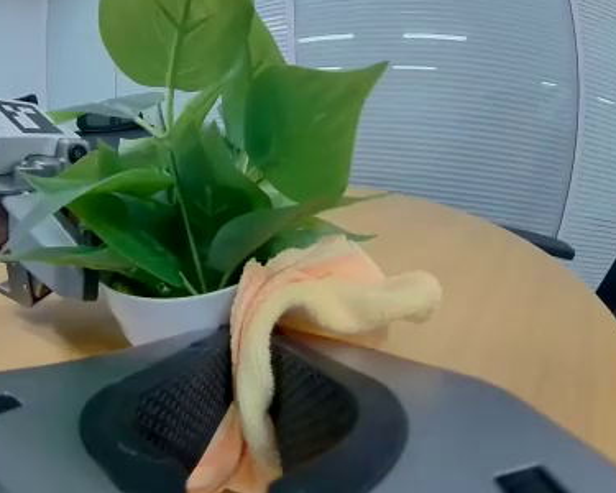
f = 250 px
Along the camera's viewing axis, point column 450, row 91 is 28.9 inches out.
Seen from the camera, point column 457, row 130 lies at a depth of 30.8 inches.
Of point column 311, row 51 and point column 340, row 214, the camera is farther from point column 311, row 51.
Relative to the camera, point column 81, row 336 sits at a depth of 7.0 inches.
